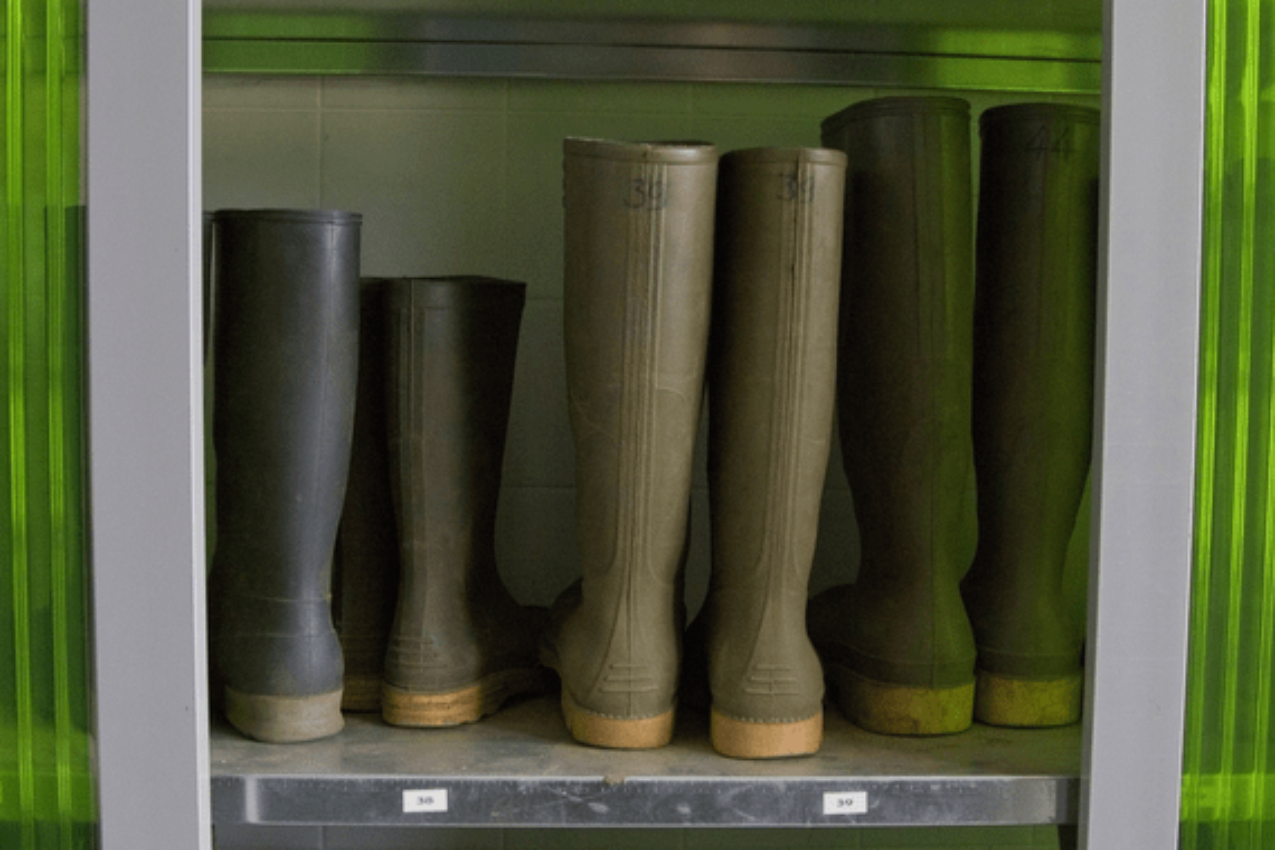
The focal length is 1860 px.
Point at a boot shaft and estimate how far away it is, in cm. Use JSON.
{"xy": [629, 426], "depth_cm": 109.6}
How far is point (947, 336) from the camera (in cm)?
115.1
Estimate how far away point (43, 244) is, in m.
1.040
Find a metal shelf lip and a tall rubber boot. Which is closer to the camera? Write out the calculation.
Metal shelf lip: at (647, 52), depth ≈ 141.6 cm
Tall rubber boot: at (904, 417), depth ≈ 116.5 cm
Depths: 116.5 < 141.6
Closer: tall rubber boot
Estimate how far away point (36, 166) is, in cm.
103.9
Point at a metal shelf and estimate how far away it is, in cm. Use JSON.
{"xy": [640, 786], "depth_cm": 108.3}
